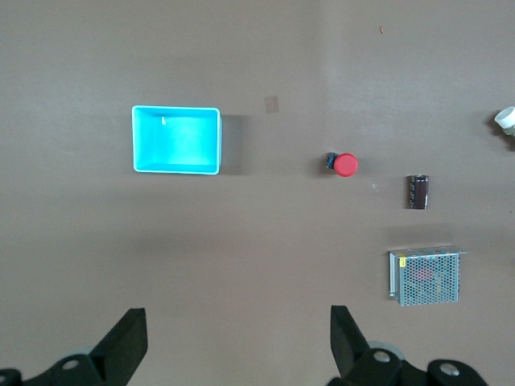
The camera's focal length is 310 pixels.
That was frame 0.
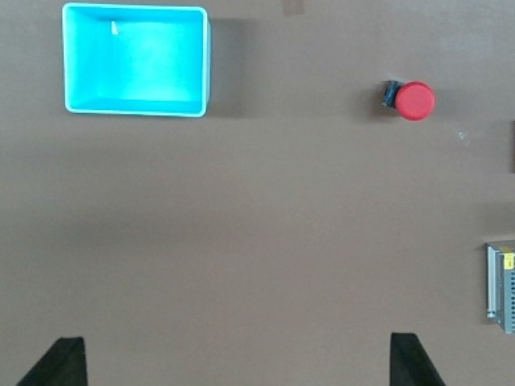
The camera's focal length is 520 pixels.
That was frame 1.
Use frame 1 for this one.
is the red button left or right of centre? Right
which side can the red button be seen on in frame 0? Right
